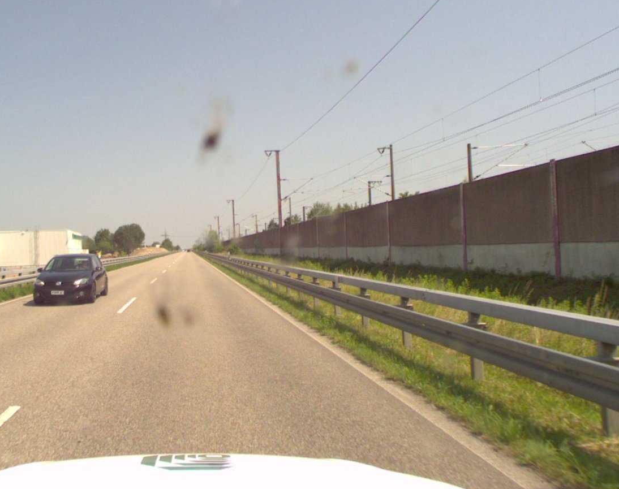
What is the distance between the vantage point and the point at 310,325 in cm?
1068

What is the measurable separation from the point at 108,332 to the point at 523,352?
6.95m

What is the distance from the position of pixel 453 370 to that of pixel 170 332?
4.90m

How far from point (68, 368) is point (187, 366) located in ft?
5.06

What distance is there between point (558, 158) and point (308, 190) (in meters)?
45.1

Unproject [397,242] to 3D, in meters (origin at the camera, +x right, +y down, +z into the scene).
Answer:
(3.88, -0.09, 28.24)

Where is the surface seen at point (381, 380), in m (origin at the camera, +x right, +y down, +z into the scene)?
(0.74, 1.53, 6.64)

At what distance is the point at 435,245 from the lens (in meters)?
24.2

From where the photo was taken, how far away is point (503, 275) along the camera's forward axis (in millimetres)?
19487

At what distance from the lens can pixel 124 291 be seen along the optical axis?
61.5 ft

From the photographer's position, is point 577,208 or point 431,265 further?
point 431,265

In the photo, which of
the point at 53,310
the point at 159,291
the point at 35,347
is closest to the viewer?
the point at 35,347

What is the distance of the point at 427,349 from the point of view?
29.6ft

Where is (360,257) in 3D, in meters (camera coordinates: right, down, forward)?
(2.61, 0.76, 33.77)

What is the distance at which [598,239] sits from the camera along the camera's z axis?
613 inches

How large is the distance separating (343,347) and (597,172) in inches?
389

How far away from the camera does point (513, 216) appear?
18.9 m

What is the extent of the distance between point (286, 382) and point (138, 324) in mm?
5347

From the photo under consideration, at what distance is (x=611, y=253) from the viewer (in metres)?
15.2

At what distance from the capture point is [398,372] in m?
6.66

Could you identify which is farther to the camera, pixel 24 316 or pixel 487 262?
pixel 487 262

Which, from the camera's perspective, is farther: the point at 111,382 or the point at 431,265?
the point at 431,265

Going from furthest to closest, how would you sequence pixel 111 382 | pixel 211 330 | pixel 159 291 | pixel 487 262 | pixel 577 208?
1. pixel 487 262
2. pixel 159 291
3. pixel 577 208
4. pixel 211 330
5. pixel 111 382
